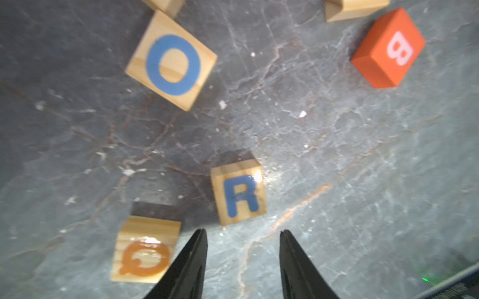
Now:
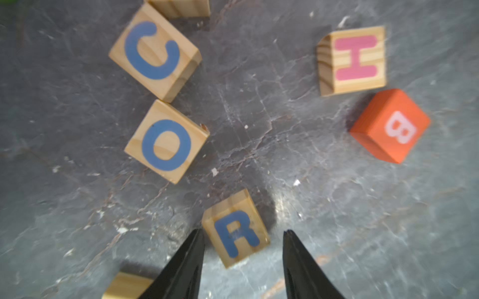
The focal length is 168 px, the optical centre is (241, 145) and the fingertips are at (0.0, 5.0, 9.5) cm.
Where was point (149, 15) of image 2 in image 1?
out of view
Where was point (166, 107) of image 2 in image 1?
[169, 20]
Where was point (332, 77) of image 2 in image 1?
out of view
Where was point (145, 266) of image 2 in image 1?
[157, 207]
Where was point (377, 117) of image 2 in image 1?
[380, 38]
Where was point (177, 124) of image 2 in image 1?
[184, 41]
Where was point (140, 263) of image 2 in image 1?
[151, 204]
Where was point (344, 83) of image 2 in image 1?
[352, 0]
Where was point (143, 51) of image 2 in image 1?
out of view
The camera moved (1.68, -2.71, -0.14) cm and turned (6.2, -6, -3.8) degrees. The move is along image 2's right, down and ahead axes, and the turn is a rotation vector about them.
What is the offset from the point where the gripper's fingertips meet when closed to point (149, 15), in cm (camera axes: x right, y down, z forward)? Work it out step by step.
Same point in image 1: out of view, so can't triangulate
Depth ≈ 7.7 cm
Right of the camera ≈ -4.2 cm
Down from the camera ≈ -5.6 cm
From the fingertips = (right, down, depth) − fingertips = (-4.2, -5.6, 7.7) − (0.0, 5.0, 9.5) = (-4.2, -10.6, -1.8) cm
Would the fingertips close on that exact spot? no
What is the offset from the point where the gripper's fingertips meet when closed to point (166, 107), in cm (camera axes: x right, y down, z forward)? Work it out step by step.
Same point in image 1: (169, 20)
Lens distortion: small
Without the rotation = (169, 20) rotated by (-6.2, 6, 3.8) degrees = (200, 46)
Parallax in y = 46 − 107 = -61 px
Pixels from centre = 46 − 145 = -99 px
Depth = (focal length × move down − pixels from centre × move ahead) ÷ parallax = (168 × (-2.71) − (-99) × (-0.14)) ÷ (-61) = (-455.28 − 13.86) ÷ (-61) = -469.14 ÷ (-61) = 7.7 cm
Right of the camera ≈ -3.5 cm
Down from the camera ≈ -1.6 cm
From the fingertips = (right, down, depth) − fingertips = (-3.5, -1.6, 7.7) − (0.0, 5.0, 9.5) = (-3.5, -6.6, -1.8) cm
Would the fingertips close on that exact spot? no
